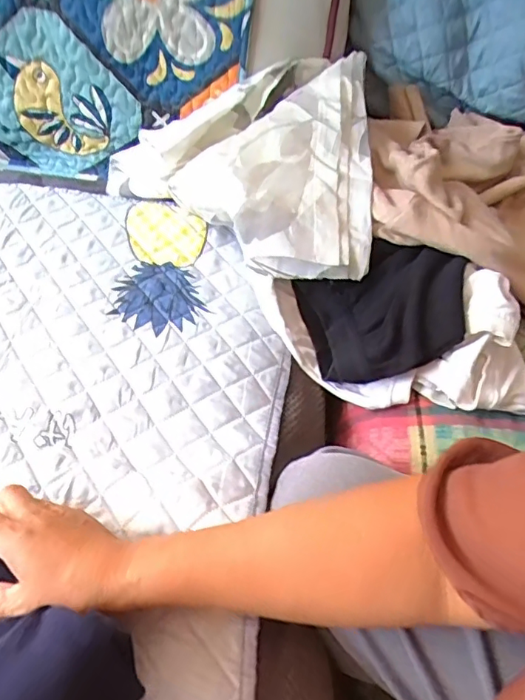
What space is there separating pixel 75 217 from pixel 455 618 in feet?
2.044

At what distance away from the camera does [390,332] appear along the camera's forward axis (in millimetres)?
555

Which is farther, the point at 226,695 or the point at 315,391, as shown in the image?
the point at 315,391

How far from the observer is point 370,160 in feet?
2.091

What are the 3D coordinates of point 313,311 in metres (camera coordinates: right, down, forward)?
(0.059, -0.043, 0.616)

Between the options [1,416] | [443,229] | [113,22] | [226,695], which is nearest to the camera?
[226,695]

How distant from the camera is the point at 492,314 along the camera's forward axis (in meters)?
0.521

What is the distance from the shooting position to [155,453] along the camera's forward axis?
48.3 cm

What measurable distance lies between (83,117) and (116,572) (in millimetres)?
657

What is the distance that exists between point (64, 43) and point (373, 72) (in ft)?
1.406

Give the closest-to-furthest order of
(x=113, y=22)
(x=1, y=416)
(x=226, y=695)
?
(x=226, y=695)
(x=1, y=416)
(x=113, y=22)

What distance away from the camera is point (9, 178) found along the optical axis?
76.6 centimetres

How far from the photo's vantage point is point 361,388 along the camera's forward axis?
0.576 metres

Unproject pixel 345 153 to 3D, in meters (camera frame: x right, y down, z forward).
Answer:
(0.098, -0.230, 0.633)

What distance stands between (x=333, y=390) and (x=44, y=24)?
0.594m

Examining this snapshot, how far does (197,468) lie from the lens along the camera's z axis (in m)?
0.470

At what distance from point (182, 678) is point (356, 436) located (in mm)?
290

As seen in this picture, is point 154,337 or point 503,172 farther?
point 503,172

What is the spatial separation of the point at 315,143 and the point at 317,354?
251mm

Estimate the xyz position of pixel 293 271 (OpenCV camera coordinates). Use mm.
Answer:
(34, -86, 593)

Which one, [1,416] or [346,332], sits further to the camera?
[346,332]

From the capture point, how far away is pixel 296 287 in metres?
0.617

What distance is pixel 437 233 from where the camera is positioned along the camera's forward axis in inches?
22.22
